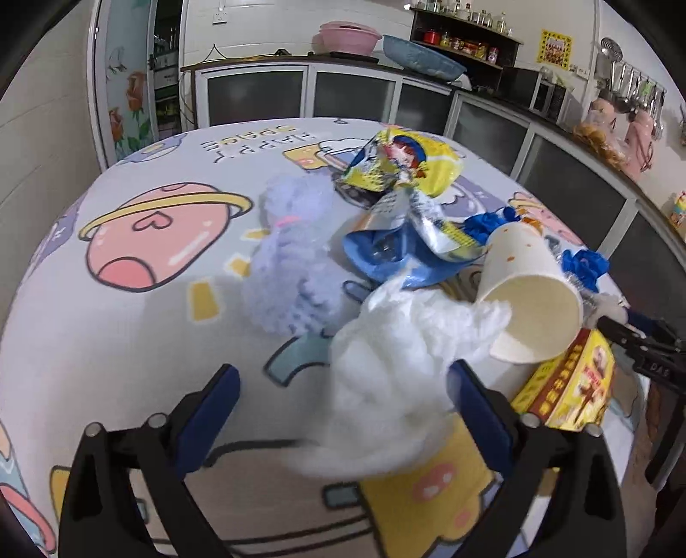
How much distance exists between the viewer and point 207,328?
13.7 centimetres

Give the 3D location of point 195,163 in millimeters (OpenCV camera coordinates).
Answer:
(-197, -173, 283)

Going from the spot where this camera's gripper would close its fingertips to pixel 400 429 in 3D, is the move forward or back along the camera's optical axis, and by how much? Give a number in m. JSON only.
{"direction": "back", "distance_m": 0.032}

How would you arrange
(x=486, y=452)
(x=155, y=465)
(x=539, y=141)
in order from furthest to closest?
(x=539, y=141), (x=486, y=452), (x=155, y=465)

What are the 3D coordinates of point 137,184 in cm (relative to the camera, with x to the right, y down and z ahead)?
(-26.1, -13.7, 23.8)

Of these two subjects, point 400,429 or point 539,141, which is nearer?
point 400,429

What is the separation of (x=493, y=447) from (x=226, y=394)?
0.338 feet

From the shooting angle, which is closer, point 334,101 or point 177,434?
point 177,434

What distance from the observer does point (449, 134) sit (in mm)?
1307

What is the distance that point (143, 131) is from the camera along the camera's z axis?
4.410 feet

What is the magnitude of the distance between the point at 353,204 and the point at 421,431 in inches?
8.44

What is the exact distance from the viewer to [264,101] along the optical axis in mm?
920

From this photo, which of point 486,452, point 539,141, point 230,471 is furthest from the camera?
point 539,141

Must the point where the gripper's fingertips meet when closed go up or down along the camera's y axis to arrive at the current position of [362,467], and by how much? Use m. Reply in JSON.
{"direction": "down", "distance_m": 0.040}

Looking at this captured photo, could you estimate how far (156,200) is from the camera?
0.708ft

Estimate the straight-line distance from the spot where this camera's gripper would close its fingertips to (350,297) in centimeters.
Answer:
5.1

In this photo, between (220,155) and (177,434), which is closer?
(177,434)

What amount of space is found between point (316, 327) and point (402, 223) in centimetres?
7.7

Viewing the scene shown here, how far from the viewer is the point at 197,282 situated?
0.159m

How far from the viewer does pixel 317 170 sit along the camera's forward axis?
296 mm

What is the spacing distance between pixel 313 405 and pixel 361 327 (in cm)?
4.5

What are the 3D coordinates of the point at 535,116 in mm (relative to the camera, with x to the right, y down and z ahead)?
(892, -819, 765)

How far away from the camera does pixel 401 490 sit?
94mm

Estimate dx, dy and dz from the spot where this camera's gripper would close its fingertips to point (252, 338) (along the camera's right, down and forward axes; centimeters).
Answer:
(-5.0, -1.0, 0.9)

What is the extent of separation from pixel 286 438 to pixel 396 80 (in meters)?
1.494

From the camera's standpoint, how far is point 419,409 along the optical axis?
0.330 ft

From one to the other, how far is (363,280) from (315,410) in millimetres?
96
